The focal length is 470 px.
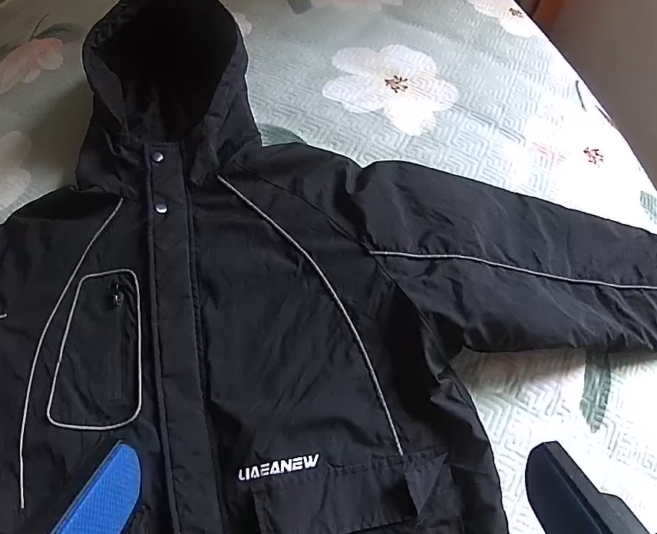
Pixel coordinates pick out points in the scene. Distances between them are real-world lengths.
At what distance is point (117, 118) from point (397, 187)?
36.2 cm

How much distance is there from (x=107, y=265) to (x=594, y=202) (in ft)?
2.109

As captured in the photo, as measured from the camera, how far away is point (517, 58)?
0.752 metres

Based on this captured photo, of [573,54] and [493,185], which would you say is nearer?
[493,185]

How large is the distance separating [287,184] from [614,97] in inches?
53.13

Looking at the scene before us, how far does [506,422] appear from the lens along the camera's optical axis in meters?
0.454

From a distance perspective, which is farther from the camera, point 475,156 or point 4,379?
point 475,156

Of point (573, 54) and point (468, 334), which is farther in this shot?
point (573, 54)

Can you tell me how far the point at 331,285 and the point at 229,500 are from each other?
0.236m

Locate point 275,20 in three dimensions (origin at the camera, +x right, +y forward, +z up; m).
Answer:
(-0.095, 0.757, 0.439)

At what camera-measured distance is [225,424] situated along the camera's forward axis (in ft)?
1.377

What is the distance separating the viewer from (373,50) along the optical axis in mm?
723

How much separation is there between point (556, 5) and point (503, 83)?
106.4 cm

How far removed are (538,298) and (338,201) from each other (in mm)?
244

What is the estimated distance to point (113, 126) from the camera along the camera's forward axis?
0.543 meters

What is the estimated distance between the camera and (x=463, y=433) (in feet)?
1.371

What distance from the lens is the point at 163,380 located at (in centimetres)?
43.5

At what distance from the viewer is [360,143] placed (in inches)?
24.26

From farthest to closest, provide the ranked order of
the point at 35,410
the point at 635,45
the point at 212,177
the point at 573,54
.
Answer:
the point at 573,54 → the point at 635,45 → the point at 212,177 → the point at 35,410

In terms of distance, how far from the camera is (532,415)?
45.9 centimetres

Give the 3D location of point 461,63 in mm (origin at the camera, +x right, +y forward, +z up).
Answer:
(220, 725, 347)

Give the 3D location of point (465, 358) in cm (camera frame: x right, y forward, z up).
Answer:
(14.6, 48.5, -9.6)

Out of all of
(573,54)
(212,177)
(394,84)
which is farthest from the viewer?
(573,54)
